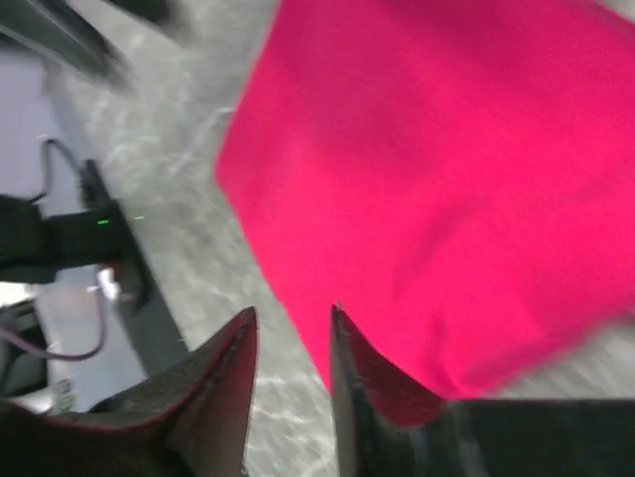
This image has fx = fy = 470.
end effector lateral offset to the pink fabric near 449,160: 6 centimeters to the right
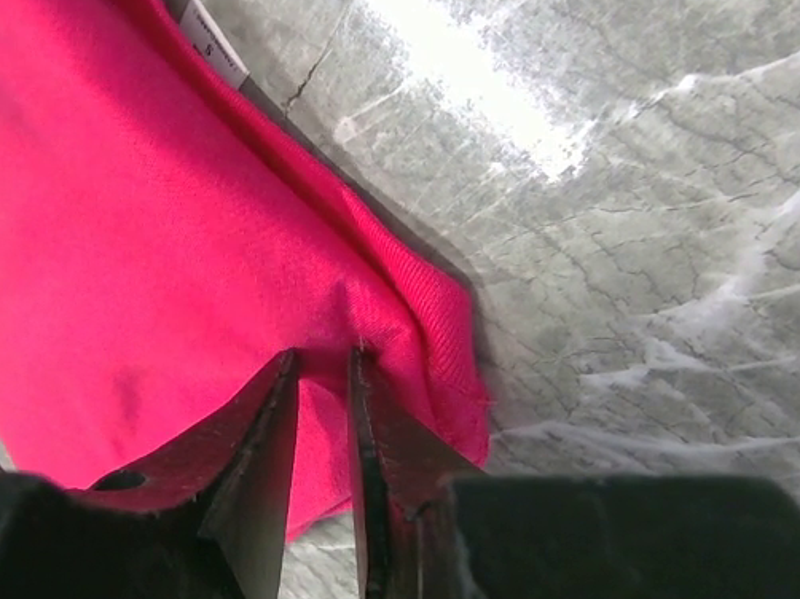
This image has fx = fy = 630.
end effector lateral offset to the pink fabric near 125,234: 6 centimeters to the left
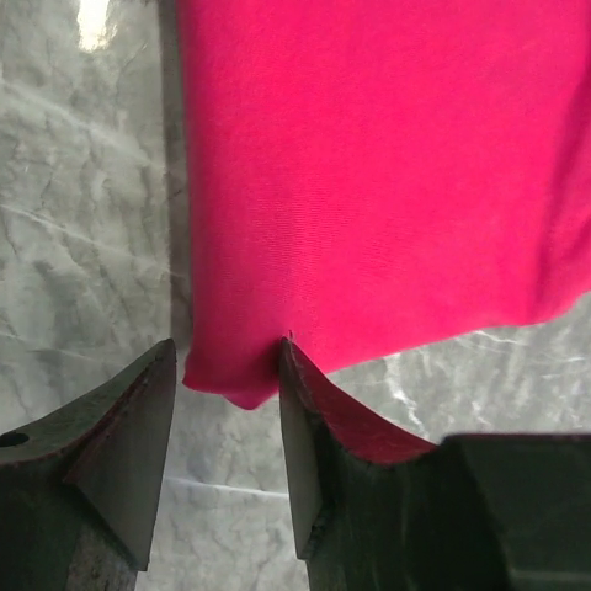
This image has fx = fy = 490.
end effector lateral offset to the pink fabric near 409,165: 6 centimeters to the right
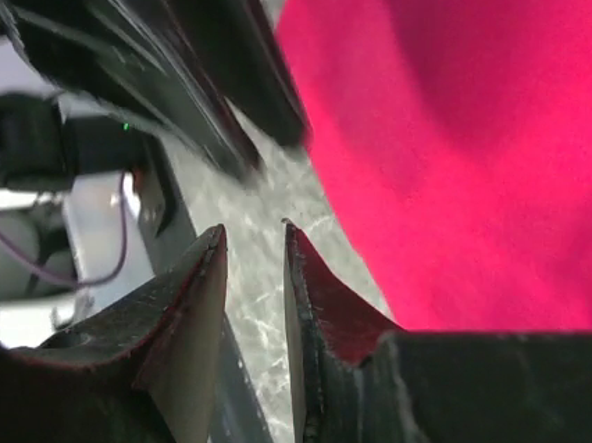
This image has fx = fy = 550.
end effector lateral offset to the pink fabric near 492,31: 7 centimeters to the right
